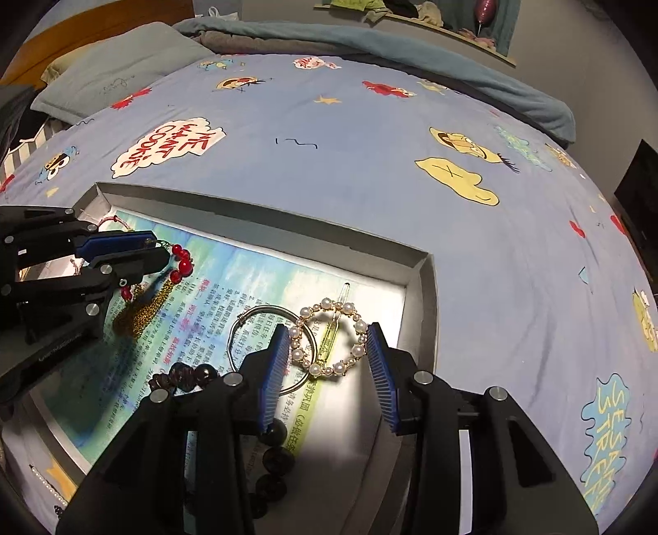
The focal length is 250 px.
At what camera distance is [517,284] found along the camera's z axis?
0.161 meters

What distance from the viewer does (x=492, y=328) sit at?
0.139 meters

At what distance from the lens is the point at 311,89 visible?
40.7 cm

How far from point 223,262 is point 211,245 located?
0.063ft

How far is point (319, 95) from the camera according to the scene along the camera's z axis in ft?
1.269

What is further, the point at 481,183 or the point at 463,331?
the point at 481,183

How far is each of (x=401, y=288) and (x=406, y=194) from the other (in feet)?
0.346

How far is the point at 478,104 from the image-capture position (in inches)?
22.67

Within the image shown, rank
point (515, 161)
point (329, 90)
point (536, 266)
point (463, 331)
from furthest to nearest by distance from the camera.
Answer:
point (329, 90) > point (515, 161) > point (536, 266) > point (463, 331)

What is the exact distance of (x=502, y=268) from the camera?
169mm

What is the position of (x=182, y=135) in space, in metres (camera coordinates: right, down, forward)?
(-0.194, -0.182, 0.267)

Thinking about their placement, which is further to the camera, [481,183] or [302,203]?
[481,183]

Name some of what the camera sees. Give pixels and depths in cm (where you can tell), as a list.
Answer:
- round pearl hair clip (327, 303): 13.5 cm
- grey shallow tray (267, 210): 14.1 cm
- silver ring (231, 342)
- pillow (115, 70)
- dark bead bracelet (193, 375)
- blue cartoon-print sheet (329, 157): 24.3 cm

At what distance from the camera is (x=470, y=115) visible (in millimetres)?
446

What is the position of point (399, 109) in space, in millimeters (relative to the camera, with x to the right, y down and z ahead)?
(132, -288, 376)

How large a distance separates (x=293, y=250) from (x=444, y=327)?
105mm

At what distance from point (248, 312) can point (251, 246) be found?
0.156 feet

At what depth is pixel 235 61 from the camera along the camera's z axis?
1.888 ft
